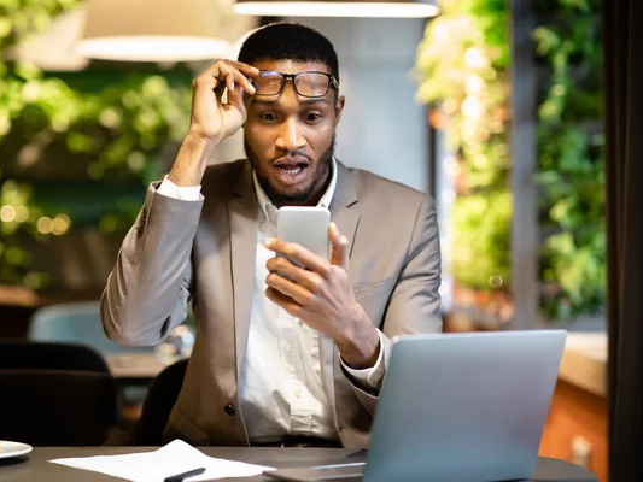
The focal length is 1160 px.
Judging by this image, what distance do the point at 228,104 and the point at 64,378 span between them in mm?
926

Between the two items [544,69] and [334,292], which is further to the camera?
[544,69]

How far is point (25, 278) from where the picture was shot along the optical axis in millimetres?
7304

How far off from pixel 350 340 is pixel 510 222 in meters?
2.93

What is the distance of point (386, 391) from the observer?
174 cm

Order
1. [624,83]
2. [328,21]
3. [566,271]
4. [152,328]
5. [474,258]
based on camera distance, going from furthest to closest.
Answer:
[328,21], [474,258], [566,271], [624,83], [152,328]

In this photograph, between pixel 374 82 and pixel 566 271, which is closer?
pixel 566 271

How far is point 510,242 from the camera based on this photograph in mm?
4973

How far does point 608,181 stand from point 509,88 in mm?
2025

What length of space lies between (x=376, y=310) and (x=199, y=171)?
489 mm

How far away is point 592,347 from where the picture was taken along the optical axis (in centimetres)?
419

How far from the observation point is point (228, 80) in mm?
2396

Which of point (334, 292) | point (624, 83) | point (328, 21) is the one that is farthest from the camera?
point (328, 21)

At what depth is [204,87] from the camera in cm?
242

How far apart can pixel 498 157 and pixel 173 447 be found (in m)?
3.65

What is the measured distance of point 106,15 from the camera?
3.93m

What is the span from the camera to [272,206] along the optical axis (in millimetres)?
2562

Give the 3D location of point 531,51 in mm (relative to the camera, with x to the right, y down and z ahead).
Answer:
(889, -804, 4899)

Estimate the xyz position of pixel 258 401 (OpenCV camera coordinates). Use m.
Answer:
(-0.13, 0.34, 2.44)

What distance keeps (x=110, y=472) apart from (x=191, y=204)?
0.61 m

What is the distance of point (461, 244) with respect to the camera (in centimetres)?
589

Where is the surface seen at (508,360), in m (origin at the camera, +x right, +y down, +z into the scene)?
(0.29, 0.19, 1.81)

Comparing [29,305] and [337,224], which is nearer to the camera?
[337,224]
